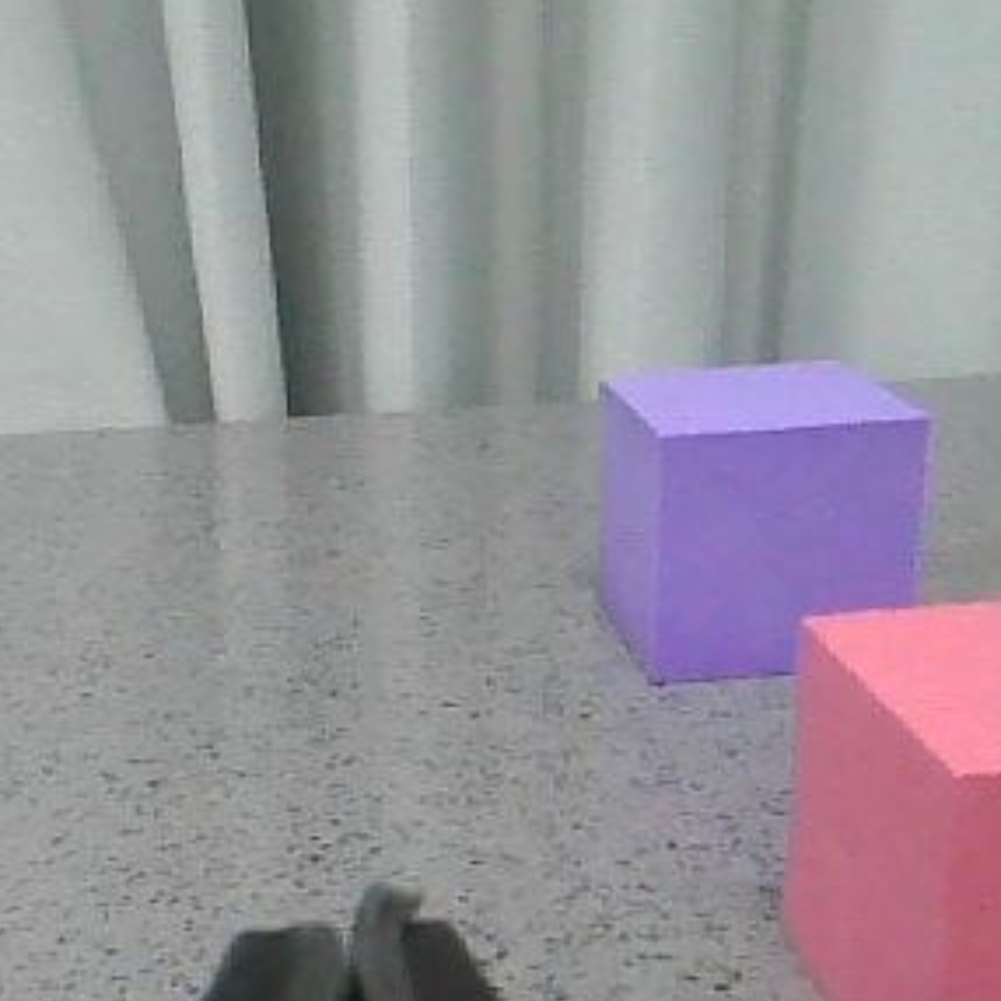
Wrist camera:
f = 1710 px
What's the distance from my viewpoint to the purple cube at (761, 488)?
approx. 15.0in
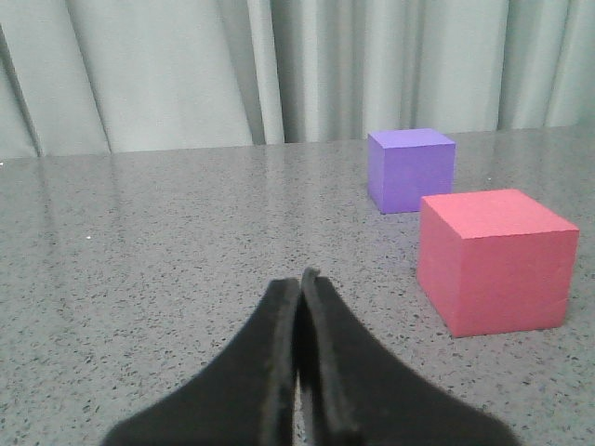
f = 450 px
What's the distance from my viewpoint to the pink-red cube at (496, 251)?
approx. 8.8in
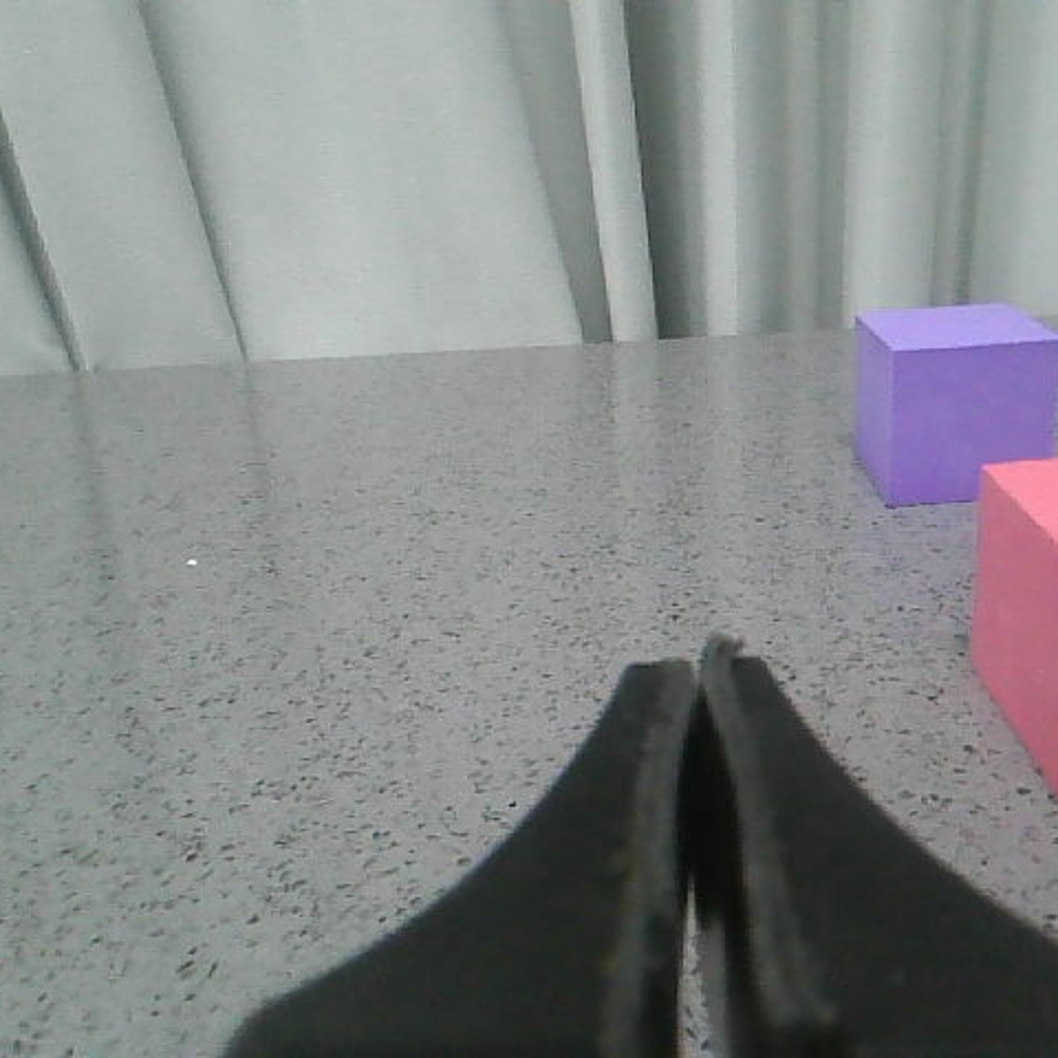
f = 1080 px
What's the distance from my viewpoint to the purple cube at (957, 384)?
approx. 15.0in
